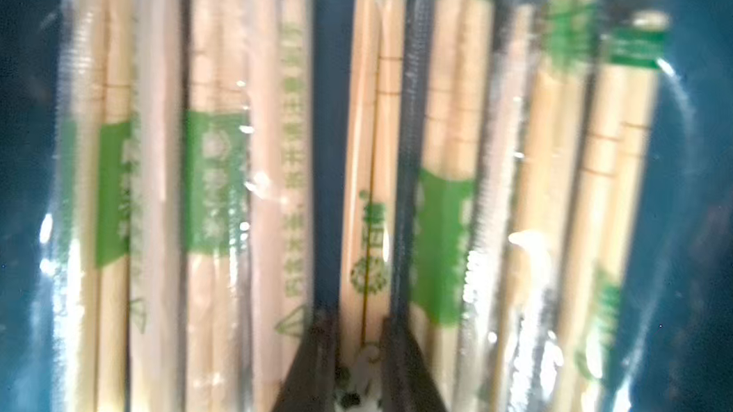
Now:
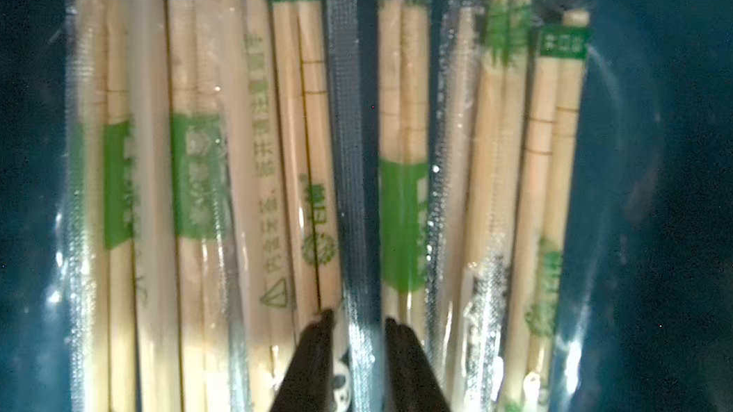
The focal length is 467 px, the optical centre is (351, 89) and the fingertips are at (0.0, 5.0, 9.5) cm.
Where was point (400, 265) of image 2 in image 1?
[433, 294]
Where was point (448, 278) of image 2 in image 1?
[488, 314]
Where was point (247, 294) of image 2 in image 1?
[260, 321]
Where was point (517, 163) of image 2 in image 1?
[572, 185]
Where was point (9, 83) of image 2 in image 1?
out of view
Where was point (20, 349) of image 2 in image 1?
out of view
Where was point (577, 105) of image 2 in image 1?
[646, 121]
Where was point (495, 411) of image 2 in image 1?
out of view
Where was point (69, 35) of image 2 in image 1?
[65, 19]
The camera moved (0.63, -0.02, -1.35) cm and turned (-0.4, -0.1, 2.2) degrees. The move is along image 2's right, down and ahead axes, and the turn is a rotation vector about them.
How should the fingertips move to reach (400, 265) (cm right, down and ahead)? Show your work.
In image 1: (433, 294)
Lens distortion: small
Without the rotation = (433, 294) rotated by (0.4, 0.1, -2.2) degrees = (441, 287)
Parallax in x = 441 - 400 = 41 px
Pixels from centre = 441 - 351 = 90 px
Depth = (focal length × move right - pixels from centre × move ahead) / parallax = (467 × 0.63 - 90 × (-1.35)) / 41 = (294.21 - (-121.5)) / 41 = 415.71 / 41 = 10.1 cm
Right of the camera ≈ 1.1 cm
Down from the camera ≈ 3.6 cm
Offset = (right, down, depth) - fingertips = (1.1, 3.6, 10.1) - (0.0, 5.0, 9.5) = (1.1, -1.4, 0.6) cm
Would closing now pinch that exact spot? maybe
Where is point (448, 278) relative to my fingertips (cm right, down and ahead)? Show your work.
In image 1: (488, 314)
Lens distortion: small
Without the rotation = (488, 314) rotated by (0.4, 0.1, -2.2) degrees = (497, 305)
Parallax in x = 497 - 448 = 49 px
Pixels from centre = 497 - 351 = 146 px
Depth = (focal length × move right - pixels from centre × move ahead) / parallax = (467 × 0.63 - 146 × (-1.35)) / 49 = (294.21 - (-197.1)) / 49 = 491.31 / 49 = 10.0 cm
Right of the camera ≈ 2.1 cm
Down from the camera ≈ 3.8 cm
Offset = (right, down, depth) - fingertips = (2.1, 3.8, 10.0) - (0.0, 5.0, 9.5) = (2.1, -1.2, 0.5) cm
Would closing now pinch that exact spot? maybe
